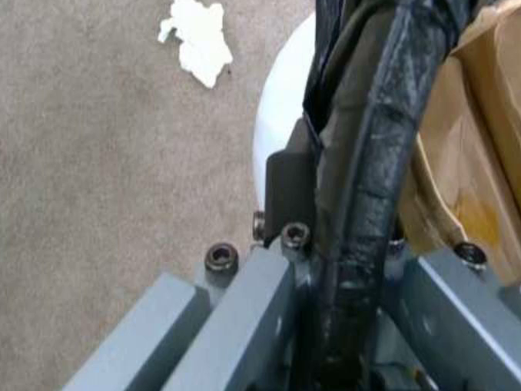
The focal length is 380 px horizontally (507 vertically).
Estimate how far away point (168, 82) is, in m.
0.520
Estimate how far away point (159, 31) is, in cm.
52.8
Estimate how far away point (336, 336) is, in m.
0.077
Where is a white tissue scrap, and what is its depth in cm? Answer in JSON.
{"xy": [205, 54], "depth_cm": 54.2}
